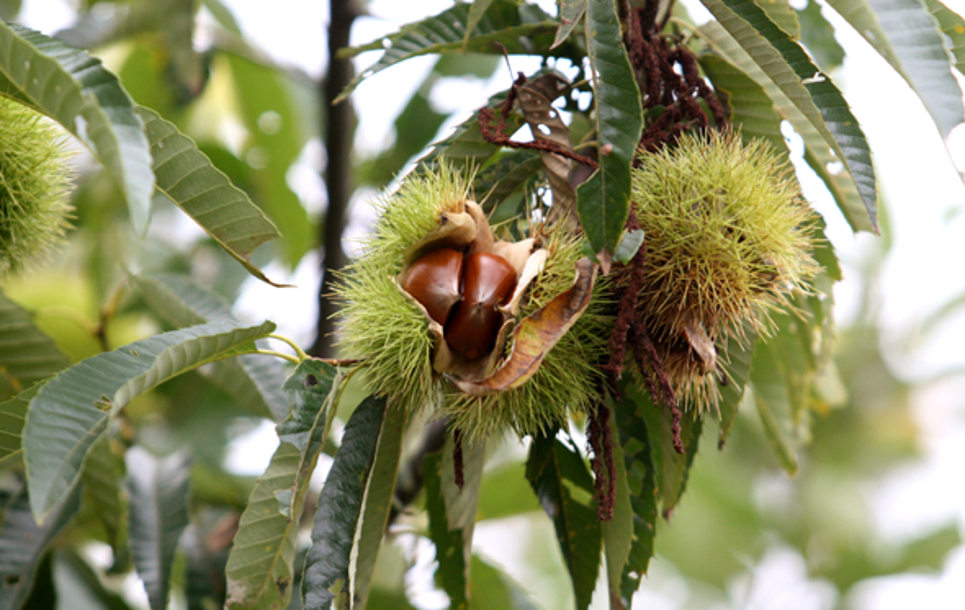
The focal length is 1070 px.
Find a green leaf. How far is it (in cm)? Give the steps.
Pixel: (105, 396)
Opposite edges: (26, 461), (272, 324)
Size in pixels = √((272 - 26)² + (461 - 324)²) = 282 px
True size ≈ 7.6 cm
Depth = focal length × true size / size in pixels = 1070 × 7.6 / 282 = 28.8 cm
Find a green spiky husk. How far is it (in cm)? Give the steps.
Pixel: (718, 246)
Opposite edges: (692, 403), (735, 134)
Size in pixels = √((735 - 692)² + (403 - 134)²) = 272 px
True size ≈ 8.1 cm
Depth = focal length × true size / size in pixels = 1070 × 8.1 / 272 = 31.9 cm
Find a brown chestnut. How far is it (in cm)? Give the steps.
Pixel: (480, 305)
Opposite edges: (465, 355), (496, 255)
Size in pixels = √((496 - 465)² + (355 - 255)²) = 105 px
True size ≈ 3.1 cm
Depth = focal length × true size / size in pixels = 1070 × 3.1 / 105 = 31.6 cm
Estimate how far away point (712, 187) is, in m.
0.32
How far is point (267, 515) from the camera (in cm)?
32.6
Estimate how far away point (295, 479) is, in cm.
31.9
